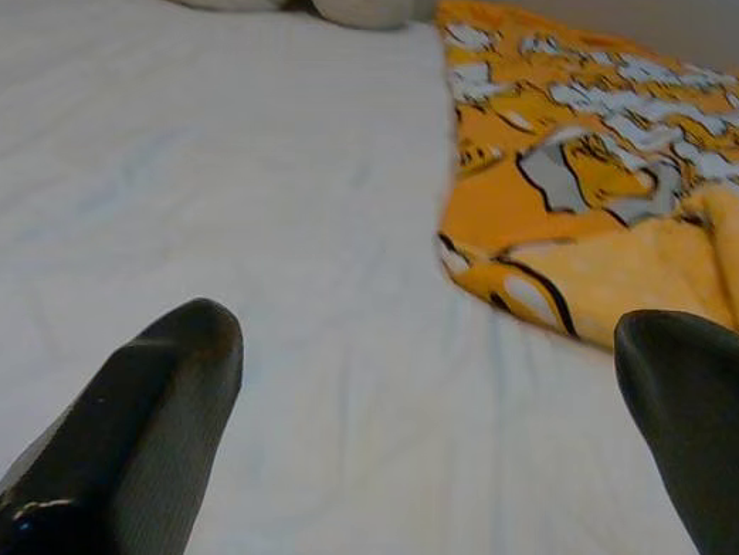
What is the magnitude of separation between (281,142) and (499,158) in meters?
0.207

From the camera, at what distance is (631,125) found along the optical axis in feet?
2.307

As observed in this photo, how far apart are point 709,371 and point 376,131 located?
564mm

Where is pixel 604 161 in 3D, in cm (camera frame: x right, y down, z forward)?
(23.6, -11.6, 57.1)

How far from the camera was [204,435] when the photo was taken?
8.4 centimetres

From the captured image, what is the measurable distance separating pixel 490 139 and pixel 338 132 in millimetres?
159

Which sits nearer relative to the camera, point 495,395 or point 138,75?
point 495,395

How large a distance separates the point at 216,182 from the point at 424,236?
0.176 meters

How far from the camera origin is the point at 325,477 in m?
0.256

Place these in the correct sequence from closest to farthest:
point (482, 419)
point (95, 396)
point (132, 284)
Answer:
point (95, 396), point (482, 419), point (132, 284)

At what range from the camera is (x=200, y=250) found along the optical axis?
0.388 m

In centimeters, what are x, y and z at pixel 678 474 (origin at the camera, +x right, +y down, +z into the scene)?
(4.6, 2.9, 8.5)

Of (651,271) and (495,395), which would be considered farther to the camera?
(651,271)

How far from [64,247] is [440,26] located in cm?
89.5

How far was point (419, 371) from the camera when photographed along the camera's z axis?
0.315 meters

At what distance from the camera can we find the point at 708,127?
74.7cm

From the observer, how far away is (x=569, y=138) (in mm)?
594

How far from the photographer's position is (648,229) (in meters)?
0.411

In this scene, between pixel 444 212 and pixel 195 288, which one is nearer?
pixel 195 288

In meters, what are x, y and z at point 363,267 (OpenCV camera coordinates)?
(-0.004, -0.007, 0.394)

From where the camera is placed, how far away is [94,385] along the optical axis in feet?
0.233

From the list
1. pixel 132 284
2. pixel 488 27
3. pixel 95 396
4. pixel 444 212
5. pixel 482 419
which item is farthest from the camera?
pixel 488 27

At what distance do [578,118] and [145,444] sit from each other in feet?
2.370
